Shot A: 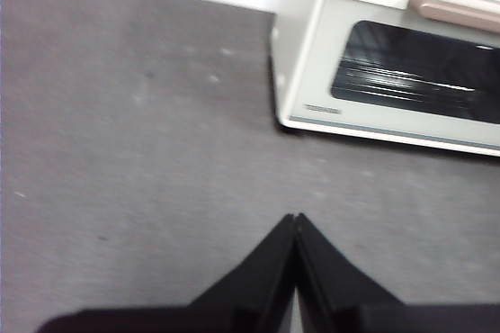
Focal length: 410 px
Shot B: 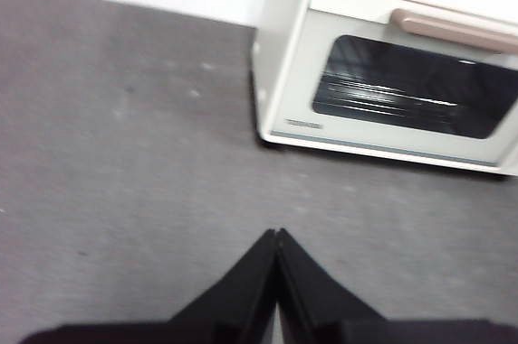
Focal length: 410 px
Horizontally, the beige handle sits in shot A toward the right.
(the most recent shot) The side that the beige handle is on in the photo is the right.
